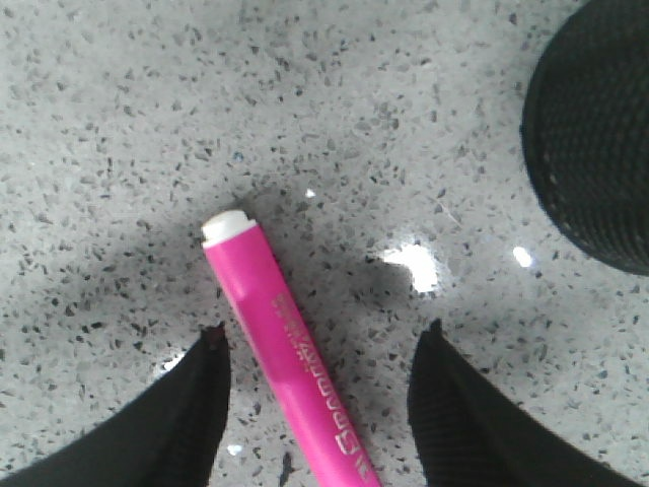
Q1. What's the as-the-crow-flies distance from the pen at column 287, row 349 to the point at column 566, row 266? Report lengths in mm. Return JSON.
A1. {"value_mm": 81}

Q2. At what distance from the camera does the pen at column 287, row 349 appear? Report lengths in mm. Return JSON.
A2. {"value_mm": 128}

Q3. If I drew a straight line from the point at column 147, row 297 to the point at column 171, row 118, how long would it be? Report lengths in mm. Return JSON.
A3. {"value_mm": 49}

